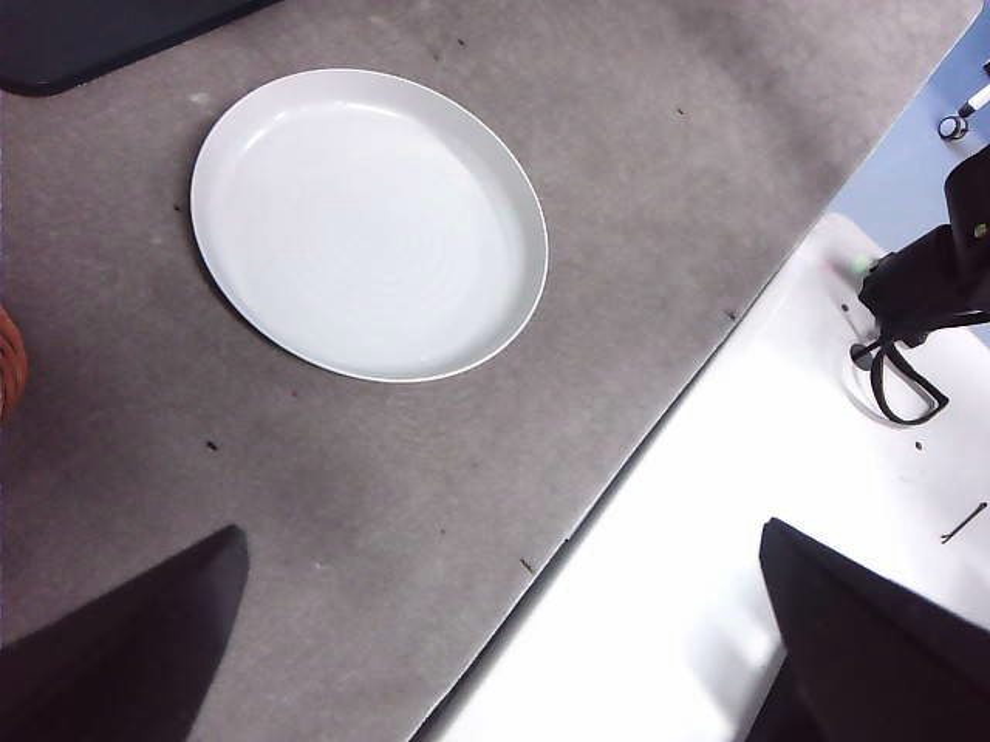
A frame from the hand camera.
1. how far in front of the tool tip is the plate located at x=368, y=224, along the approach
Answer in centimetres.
28.0 centimetres
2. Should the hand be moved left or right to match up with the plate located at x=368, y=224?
left
